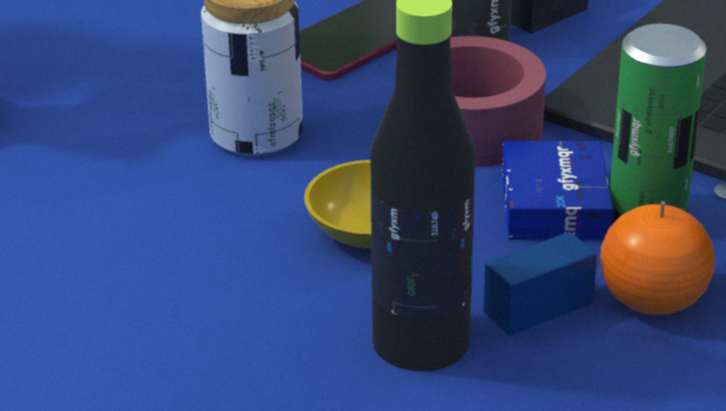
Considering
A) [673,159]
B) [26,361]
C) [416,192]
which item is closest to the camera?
[416,192]

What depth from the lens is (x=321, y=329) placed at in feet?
3.437

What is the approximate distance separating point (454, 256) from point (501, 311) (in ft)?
0.267

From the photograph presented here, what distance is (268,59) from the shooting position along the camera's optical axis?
116.8 cm

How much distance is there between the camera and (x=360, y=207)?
1.152 metres

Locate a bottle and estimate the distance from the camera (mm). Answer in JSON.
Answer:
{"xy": [422, 201], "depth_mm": 944}

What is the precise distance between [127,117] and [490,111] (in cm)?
27.9

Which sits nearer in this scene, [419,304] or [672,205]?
[419,304]

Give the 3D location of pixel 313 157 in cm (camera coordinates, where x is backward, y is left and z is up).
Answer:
(-121.4, 3.5, 3.5)

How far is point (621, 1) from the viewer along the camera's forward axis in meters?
1.411

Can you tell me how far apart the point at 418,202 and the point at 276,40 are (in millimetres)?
262

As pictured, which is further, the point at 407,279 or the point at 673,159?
the point at 673,159

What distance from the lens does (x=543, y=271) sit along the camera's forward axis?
1.028 m

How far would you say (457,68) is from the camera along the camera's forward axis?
125.9cm

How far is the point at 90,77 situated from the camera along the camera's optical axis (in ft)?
4.312

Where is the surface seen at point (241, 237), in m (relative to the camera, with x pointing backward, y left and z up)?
(-1.131, 0.082, -0.022)

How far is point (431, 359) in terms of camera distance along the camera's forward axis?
100.8cm

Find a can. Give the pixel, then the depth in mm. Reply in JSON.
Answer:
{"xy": [657, 117], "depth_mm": 1075}

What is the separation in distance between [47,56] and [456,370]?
1.646 ft
